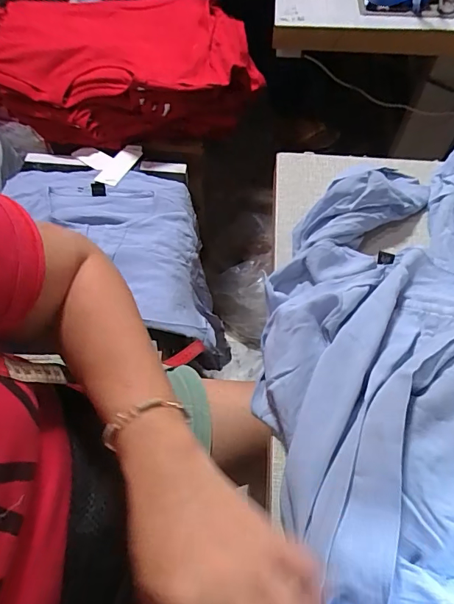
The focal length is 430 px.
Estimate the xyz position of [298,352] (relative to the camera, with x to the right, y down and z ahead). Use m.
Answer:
(0.055, 0.039, 0.332)

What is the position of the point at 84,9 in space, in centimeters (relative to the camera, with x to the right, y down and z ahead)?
(-30.5, -62.9, 88.6)

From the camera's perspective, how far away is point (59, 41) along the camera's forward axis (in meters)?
0.839

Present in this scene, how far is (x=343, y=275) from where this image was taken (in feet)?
1.208

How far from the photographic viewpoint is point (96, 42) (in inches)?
33.63

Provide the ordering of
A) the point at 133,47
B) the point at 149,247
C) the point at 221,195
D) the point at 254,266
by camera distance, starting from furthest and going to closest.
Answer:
the point at 221,195 → the point at 254,266 → the point at 133,47 → the point at 149,247

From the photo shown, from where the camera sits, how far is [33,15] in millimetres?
837

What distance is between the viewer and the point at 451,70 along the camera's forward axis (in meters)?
0.787

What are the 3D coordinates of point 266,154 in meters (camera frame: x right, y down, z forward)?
(0.129, -0.477, 1.350)

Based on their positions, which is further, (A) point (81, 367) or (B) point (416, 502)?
(A) point (81, 367)

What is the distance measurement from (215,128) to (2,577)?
0.806 meters

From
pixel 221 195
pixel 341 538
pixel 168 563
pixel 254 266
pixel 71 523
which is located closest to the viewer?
pixel 168 563

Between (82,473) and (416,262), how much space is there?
0.336 metres

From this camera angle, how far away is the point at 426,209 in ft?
1.448

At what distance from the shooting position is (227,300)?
113.2 cm

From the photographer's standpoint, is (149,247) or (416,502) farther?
(149,247)

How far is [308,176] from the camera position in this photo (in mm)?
471

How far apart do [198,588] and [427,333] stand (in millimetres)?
241

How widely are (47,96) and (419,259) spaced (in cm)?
75.7

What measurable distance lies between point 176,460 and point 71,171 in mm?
726

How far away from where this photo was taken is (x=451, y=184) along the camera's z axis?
1.454ft

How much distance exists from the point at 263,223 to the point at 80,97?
589 mm

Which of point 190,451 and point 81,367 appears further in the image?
point 81,367
